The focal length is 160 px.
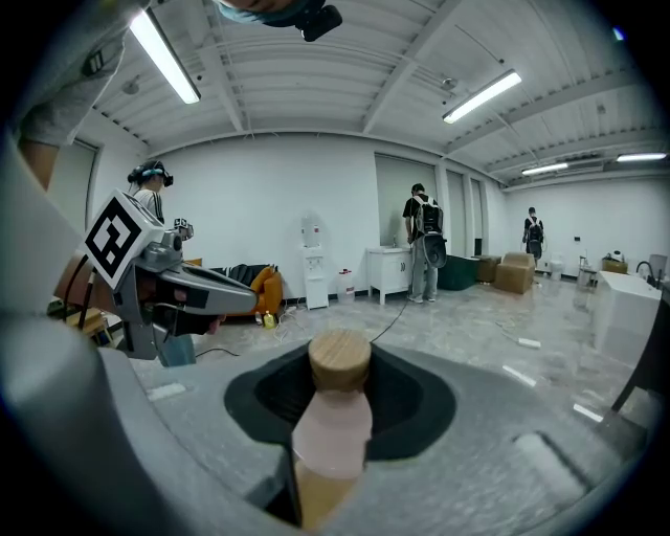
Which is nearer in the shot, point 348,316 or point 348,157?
point 348,316

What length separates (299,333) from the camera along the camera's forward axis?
1572 millimetres

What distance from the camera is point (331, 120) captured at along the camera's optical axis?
2.01 meters

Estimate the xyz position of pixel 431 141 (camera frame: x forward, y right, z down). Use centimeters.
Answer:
(245.3, 183.6, -245.0)

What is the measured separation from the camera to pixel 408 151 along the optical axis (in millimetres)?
2585

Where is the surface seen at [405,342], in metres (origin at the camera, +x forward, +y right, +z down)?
(1.315, 0.603, 0.731)

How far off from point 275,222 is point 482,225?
16.580 feet

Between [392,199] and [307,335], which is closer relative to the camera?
[307,335]

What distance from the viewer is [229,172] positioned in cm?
194.4

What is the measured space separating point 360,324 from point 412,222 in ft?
5.16

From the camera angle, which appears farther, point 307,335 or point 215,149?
point 215,149

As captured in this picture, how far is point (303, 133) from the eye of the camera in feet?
6.95

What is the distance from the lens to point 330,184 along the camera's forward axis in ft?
7.60

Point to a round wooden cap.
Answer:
[340,360]

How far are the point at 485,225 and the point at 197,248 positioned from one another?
6378mm

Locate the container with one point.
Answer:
[338, 425]

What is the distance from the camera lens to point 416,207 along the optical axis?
6.582ft

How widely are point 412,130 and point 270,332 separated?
3816 millimetres

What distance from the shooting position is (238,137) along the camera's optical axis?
1885 mm
